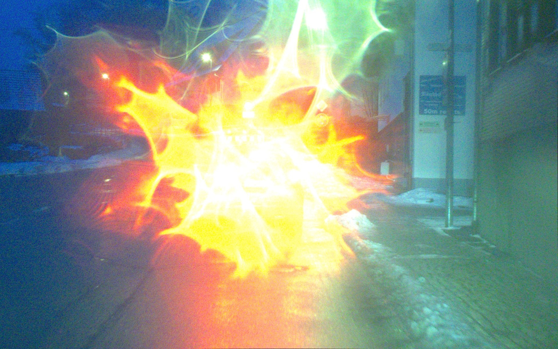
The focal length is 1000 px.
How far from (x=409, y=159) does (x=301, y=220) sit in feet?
49.4

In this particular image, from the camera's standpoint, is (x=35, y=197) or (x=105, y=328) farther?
(x=35, y=197)

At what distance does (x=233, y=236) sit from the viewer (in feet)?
56.7

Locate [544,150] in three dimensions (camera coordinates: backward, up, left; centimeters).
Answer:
(-1139, 24, -305)

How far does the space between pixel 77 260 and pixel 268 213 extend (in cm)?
451

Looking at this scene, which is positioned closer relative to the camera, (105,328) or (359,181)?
(105,328)

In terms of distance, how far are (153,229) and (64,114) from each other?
61.6m

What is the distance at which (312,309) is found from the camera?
31.9 feet

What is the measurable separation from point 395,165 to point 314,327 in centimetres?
2532

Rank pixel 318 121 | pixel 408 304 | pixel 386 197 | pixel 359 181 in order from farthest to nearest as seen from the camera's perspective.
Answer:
pixel 318 121, pixel 359 181, pixel 386 197, pixel 408 304

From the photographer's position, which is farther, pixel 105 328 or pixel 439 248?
pixel 439 248

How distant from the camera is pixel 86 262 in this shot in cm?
1321

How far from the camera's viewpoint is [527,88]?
12699 millimetres

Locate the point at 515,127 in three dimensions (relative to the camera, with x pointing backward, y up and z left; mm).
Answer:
(-13273, 572, -3175)

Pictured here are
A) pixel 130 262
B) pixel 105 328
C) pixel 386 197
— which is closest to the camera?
pixel 105 328

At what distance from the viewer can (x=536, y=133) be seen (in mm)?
11845

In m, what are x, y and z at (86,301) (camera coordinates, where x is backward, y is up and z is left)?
(-10.45, -1.36, 2.00)

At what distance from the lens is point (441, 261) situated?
13159 mm

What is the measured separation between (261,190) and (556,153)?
24.2 ft

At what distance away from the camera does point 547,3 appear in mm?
11083

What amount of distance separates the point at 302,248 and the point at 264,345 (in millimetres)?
6956

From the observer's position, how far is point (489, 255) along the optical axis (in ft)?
44.4

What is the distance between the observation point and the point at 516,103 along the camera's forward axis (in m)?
13.4
